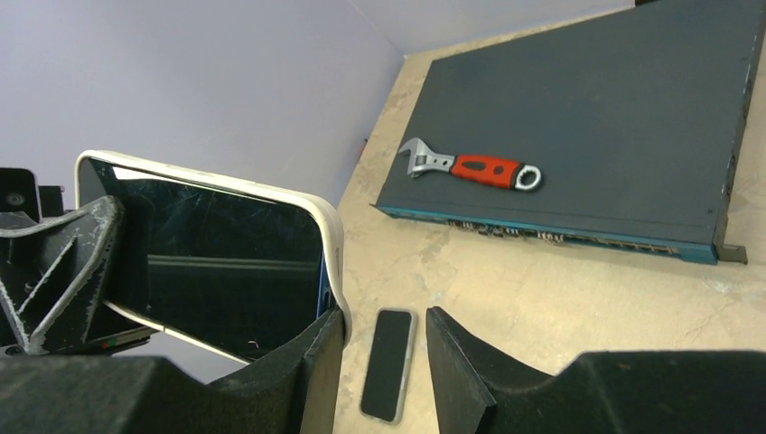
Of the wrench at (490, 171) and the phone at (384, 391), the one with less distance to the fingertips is the wrench.
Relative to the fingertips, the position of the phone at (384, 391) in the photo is lower.
